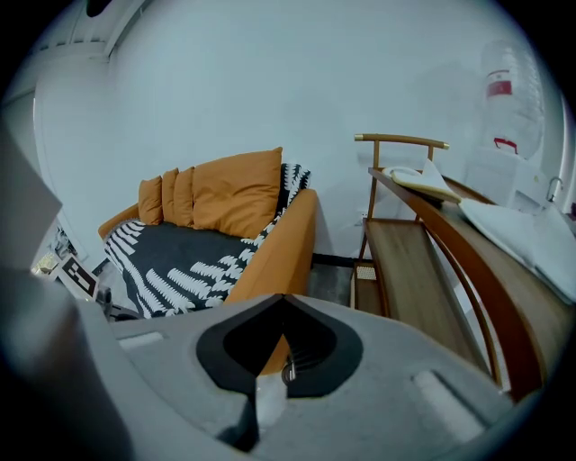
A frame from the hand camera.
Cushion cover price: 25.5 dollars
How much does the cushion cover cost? 25.5 dollars
what's the real distance the blanket @ 171,260 to the point at 262,114 Estimated: 749 millimeters.
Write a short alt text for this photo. A wide-angle view of a room with an orange-brown sofa, a wooden table and a large clear water bottle near a pale wall.
Looking at this photo, what's the depth of the point at 385,162? Estimated at 480 millimeters.
Taking depth into account, what's the distance between the point at 184,166 and the point at 385,162? approx 1129 millimeters
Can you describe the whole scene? An orange-brown sofa with matching cushions and a black and white patterned cover stands against a pale wall. To the right is a wooden table with white items on top, and a large clear water bottle stands behind it. Part of a grey gripper fills the bottom of the view.
